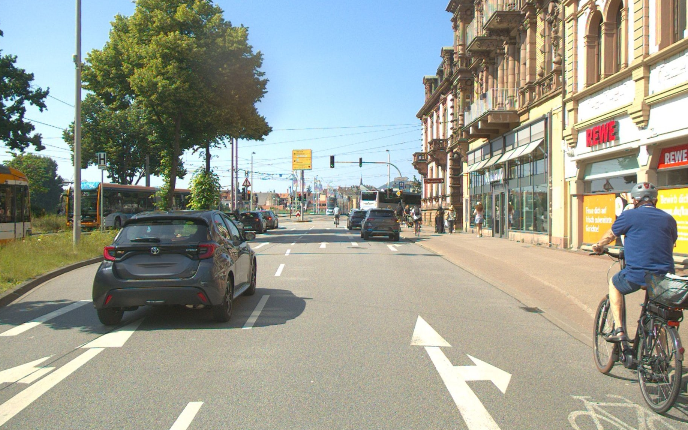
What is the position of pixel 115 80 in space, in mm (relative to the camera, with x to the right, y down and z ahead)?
(-10413, -5831, 27617)

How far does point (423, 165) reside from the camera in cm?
5472

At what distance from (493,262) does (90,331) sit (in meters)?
12.1

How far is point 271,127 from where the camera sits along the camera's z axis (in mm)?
41544

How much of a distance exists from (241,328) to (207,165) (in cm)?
3387

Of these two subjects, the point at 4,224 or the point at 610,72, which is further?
the point at 4,224

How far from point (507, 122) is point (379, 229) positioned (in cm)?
776

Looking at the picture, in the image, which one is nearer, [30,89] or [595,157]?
[595,157]

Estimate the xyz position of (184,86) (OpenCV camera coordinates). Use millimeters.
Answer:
(-7117, -5473, 27044)

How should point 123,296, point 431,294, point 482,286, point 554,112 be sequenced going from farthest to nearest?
point 554,112, point 482,286, point 431,294, point 123,296

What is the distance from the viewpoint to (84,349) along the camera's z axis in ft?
22.5

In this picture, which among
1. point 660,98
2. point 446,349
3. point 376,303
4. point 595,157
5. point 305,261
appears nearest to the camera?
point 446,349

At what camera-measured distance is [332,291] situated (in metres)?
11.0

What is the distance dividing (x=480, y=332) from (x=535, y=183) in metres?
18.2

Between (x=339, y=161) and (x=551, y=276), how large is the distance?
45.7m

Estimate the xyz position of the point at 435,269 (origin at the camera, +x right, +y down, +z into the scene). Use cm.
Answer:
(235, 133, 1554)

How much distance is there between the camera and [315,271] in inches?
567

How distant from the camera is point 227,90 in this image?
30.1 metres

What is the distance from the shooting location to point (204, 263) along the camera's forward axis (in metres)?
7.46

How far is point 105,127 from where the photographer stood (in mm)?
65539

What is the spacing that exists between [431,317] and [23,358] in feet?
16.9

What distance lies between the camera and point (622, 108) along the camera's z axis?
17.0 meters

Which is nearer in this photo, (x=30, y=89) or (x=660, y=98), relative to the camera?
(x=660, y=98)
